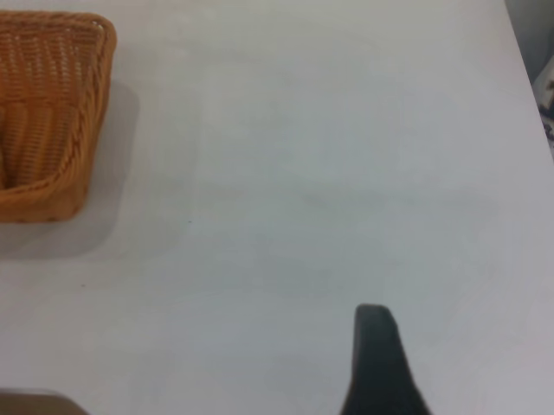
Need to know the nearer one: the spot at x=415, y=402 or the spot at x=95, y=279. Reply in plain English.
From the camera's viewpoint, the closer of the spot at x=415, y=402 and the spot at x=95, y=279 is the spot at x=415, y=402.

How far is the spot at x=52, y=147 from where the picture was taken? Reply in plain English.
As far as I can tell, the spot at x=52, y=147 is 500 millimetres from the camera.

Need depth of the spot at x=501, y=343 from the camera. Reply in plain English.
Measured from the camera, the spot at x=501, y=343 is 432 millimetres away.

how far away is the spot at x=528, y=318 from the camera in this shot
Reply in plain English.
The camera is separated from the spot at x=528, y=318 by 445 millimetres.

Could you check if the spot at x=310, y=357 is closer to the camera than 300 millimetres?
no

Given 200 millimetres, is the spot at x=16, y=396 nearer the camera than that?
no

